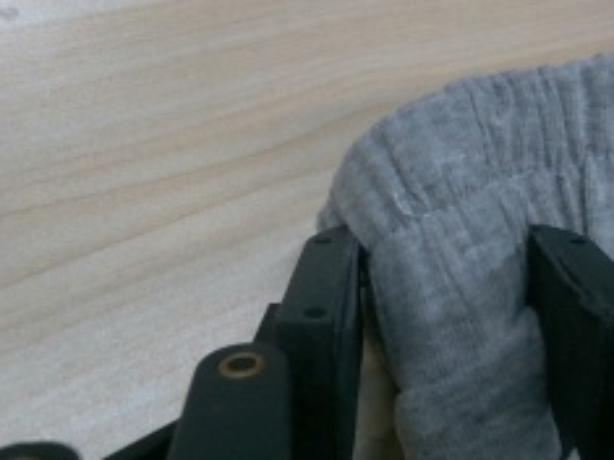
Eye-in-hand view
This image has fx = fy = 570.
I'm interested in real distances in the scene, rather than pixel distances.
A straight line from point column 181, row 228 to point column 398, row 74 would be 7 cm long.
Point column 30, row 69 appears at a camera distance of 14 cm.
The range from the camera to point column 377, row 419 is 10 cm.
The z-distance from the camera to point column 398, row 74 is 15 cm.
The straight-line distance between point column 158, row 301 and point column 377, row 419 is 5 cm.
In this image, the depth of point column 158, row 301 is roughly 12 cm.
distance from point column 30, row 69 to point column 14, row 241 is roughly 4 cm
